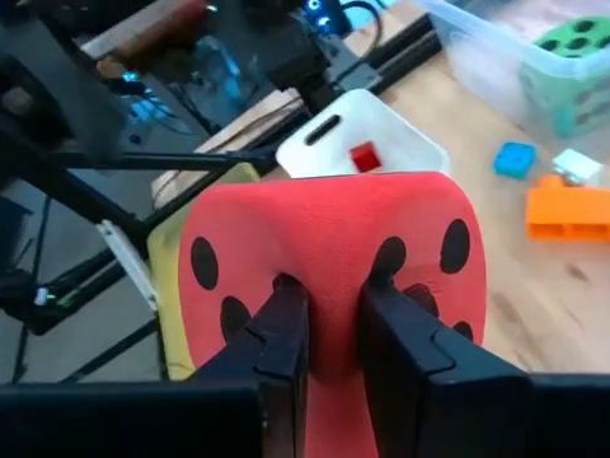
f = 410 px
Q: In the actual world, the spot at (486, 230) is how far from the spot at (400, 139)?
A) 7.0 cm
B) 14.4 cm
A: B
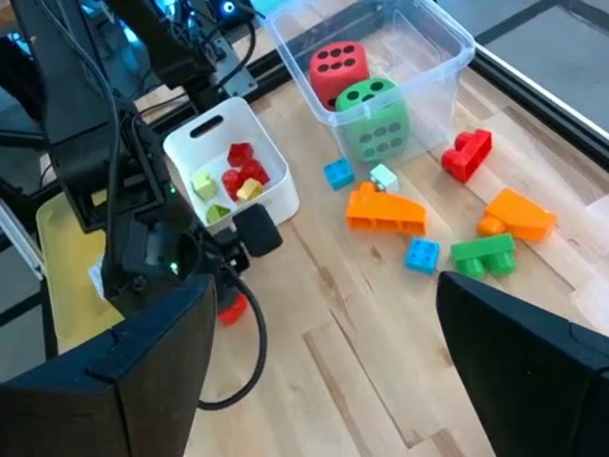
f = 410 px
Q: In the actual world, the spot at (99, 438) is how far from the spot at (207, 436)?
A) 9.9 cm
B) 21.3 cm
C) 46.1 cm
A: C
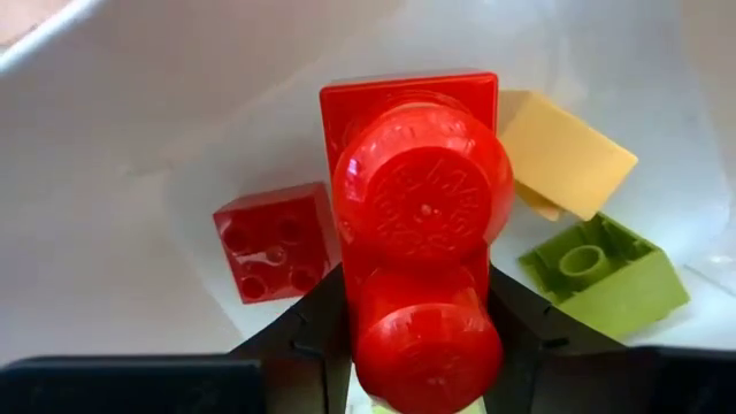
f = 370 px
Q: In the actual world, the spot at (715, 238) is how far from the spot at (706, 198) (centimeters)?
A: 1.6 cm.
